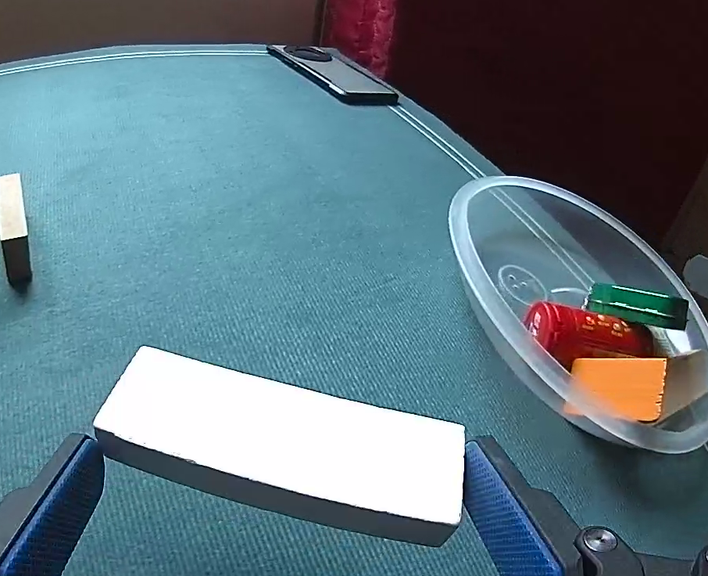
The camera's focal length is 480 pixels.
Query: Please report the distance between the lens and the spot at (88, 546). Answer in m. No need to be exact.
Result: 0.13 meters.
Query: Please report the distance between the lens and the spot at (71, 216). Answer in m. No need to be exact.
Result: 0.24 meters.
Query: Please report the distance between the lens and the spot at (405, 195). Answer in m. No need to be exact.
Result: 0.35 meters.
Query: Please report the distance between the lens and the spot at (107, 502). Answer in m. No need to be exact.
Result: 0.14 meters.
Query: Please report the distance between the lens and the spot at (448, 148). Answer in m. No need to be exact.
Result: 0.44 meters.
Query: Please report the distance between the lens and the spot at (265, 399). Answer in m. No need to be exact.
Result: 0.12 meters.
